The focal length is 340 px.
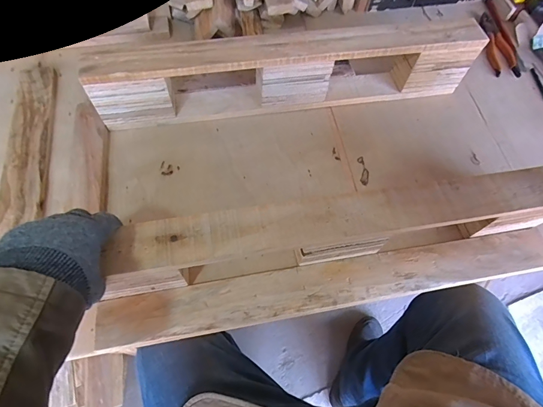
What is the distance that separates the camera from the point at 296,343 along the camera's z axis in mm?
997

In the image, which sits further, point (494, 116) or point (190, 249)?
point (494, 116)

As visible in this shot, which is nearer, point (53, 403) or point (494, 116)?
point (494, 116)

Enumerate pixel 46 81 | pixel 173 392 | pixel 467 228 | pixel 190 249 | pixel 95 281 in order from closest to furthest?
pixel 95 281
pixel 190 249
pixel 173 392
pixel 467 228
pixel 46 81

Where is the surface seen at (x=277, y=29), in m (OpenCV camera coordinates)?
(0.013, -0.371, 0.716)

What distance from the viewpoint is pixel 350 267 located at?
0.48 meters

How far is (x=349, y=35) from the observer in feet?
1.78

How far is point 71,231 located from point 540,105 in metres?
0.81

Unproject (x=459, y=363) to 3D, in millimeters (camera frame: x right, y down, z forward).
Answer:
(281, 239, 504)

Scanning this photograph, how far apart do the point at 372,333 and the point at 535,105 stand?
689 mm

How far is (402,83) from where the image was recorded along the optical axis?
2.039ft

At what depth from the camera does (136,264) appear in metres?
0.37

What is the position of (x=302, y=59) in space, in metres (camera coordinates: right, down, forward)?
(0.049, -0.224, 0.524)

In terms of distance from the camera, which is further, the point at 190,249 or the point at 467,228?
the point at 467,228

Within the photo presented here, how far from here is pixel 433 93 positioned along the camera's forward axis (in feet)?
2.13

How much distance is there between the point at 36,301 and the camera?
0.802 ft

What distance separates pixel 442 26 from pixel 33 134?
27.53 inches

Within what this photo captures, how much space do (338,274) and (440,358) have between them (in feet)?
0.72

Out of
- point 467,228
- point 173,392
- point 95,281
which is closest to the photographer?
point 95,281

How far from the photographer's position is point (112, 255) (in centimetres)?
37.5

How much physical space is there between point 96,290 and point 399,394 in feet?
1.22

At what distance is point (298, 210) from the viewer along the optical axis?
1.356ft

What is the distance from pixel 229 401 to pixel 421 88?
0.61 meters
